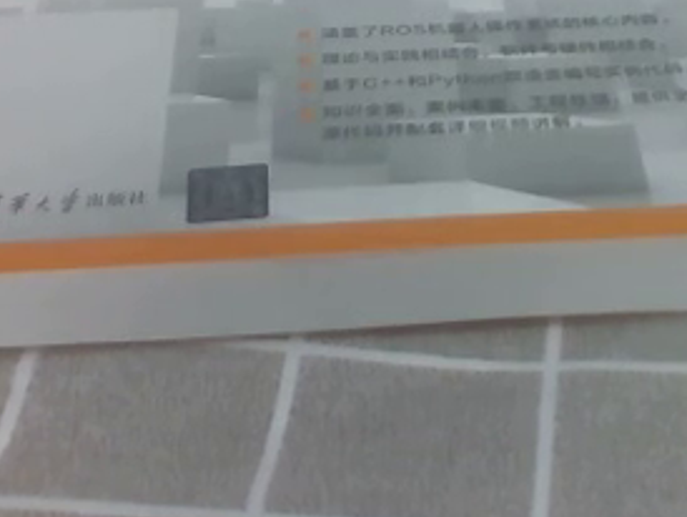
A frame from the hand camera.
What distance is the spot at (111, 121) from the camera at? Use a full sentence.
The spot at (111, 121) lies at roughly 11.8 inches from the camera.
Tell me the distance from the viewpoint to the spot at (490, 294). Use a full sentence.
The spot at (490, 294) sits 11.1 inches from the camera.
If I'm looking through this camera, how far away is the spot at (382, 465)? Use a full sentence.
As far as I can tell, the spot at (382, 465) is 10.5 inches from the camera.
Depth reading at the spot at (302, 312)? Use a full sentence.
The camera sees the spot at (302, 312) at a depth of 11.2 inches.
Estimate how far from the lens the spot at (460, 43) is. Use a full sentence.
As far as I can tell, the spot at (460, 43) is 12.3 inches from the camera.
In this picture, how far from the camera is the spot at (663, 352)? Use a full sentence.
The z-distance from the camera to the spot at (663, 352) is 11.1 inches.
